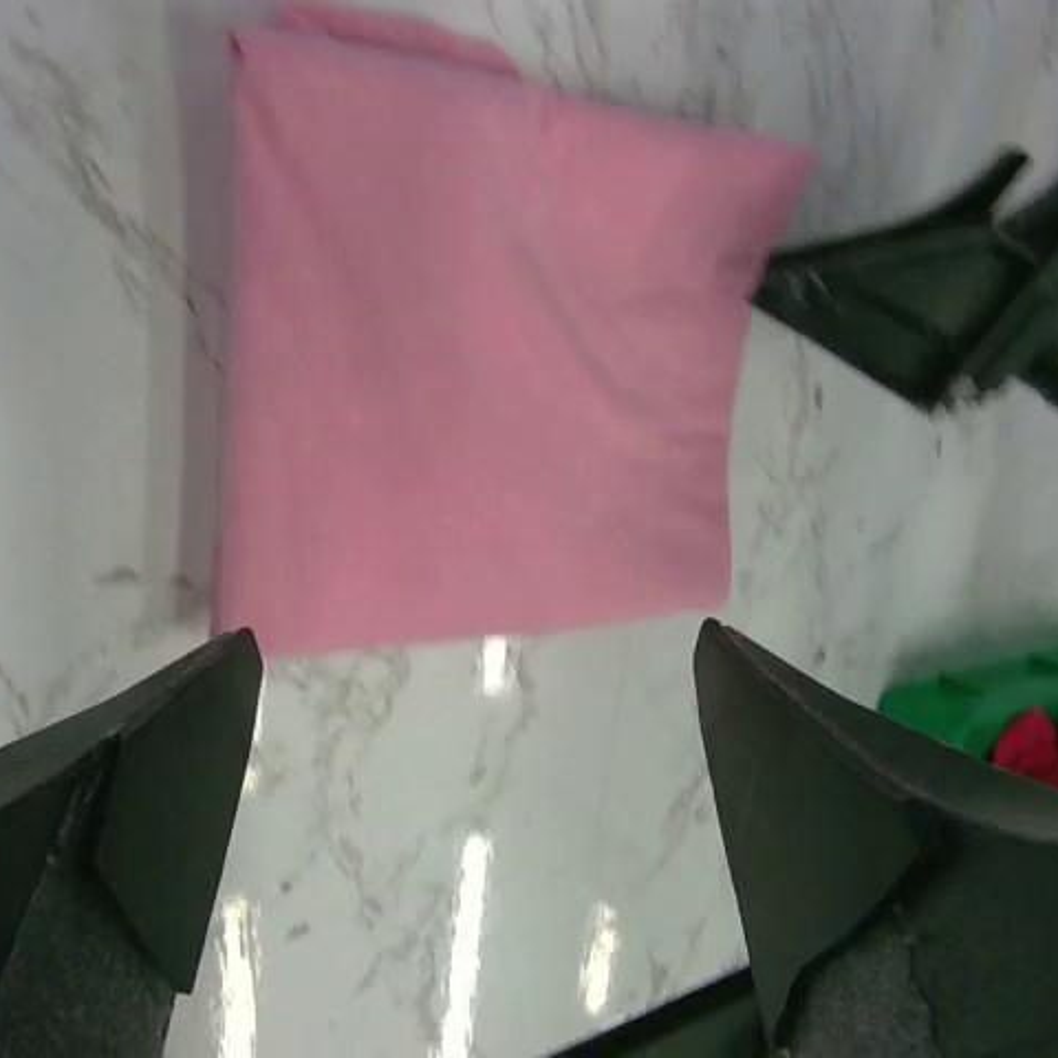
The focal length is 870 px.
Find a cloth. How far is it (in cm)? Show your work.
Pixel: (497, 274)
Edge pixels: (505, 634), (523, 81)
Apparent span = √((523 - 505)² + (634 - 81)²) = 553 px
Physical span ≈ 21.5 cm
Depth = focal length · physical span / apparent span = 870 · 21.5 / 553 = 33.8 cm
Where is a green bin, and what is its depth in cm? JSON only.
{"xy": [951, 704], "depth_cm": 54.5}
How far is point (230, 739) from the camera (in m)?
0.13
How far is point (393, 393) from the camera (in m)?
0.31
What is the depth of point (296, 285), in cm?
28.6
